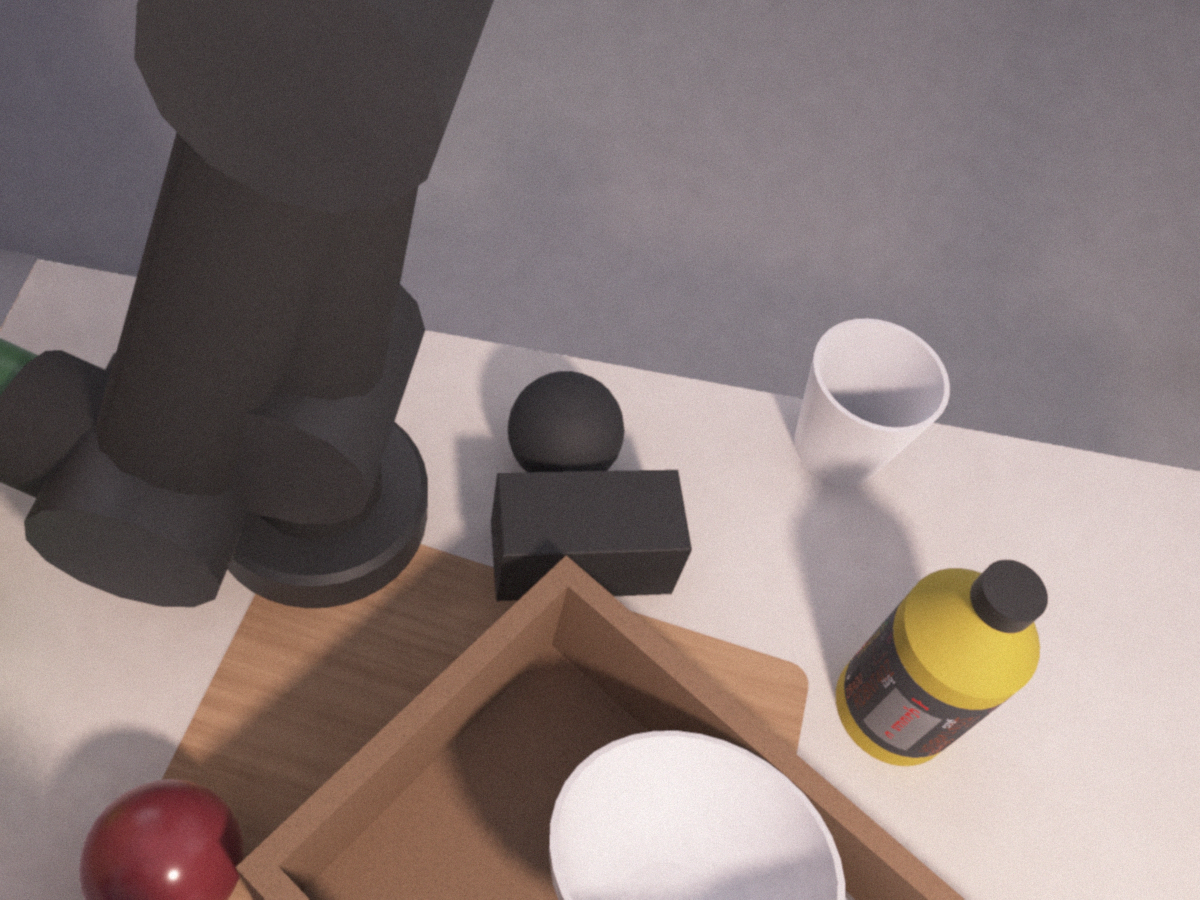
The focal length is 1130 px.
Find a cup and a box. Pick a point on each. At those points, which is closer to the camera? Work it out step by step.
Cup: at (872, 390), depth ≈ 69.6 cm
Box: at (590, 529), depth ≈ 58.3 cm
Compare the depths: 58.3 < 69.6
Closer: box
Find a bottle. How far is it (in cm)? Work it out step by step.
Position in the image: (942, 661)
Edges: (895, 608), (996, 708)
Size in pixels = √((996 − 895)² + (708 − 608)²) = 142 px
Real size ≈ 6.3 cm
Depth = focal length × real size / size in pixels = 1130 × 6.3 / 142 = 50.1 cm
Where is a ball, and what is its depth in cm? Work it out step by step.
Position in the image: (162, 846)
Edges: (85, 839), (242, 839)
Size in pixels = 242 − 85 = 157 px
Real size ≈ 6.3 cm
Depth = focal length × real size / size in pixels = 1130 × 6.3 / 157 = 45.3 cm
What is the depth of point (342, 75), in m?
0.31
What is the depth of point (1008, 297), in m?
2.14
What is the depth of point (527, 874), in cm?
53.7
